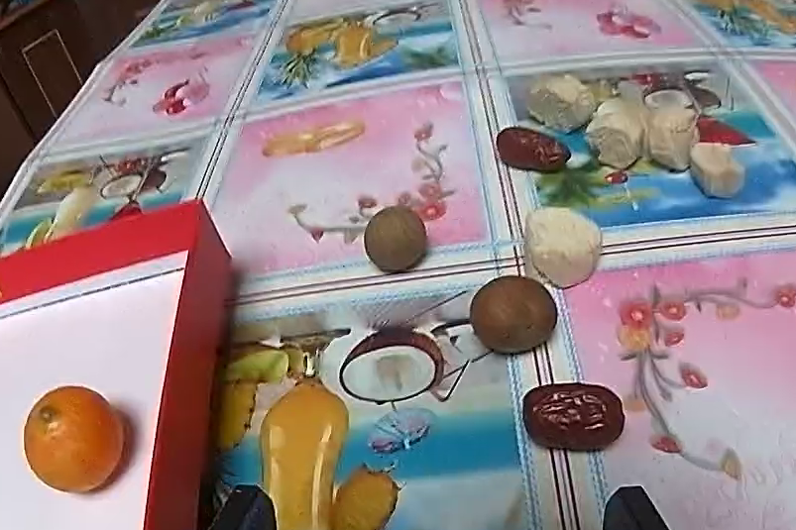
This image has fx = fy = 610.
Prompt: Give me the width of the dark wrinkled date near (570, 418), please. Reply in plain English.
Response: Something like 1.9 cm.

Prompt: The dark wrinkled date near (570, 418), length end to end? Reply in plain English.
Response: I'd guess 2.8 cm.

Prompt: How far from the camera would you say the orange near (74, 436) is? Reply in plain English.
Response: Close to 15.1 cm.

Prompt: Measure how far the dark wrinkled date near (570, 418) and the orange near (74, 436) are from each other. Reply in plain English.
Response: Somewhere around 14.0 cm.

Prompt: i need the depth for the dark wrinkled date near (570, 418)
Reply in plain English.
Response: Its depth is about 16.4 cm.

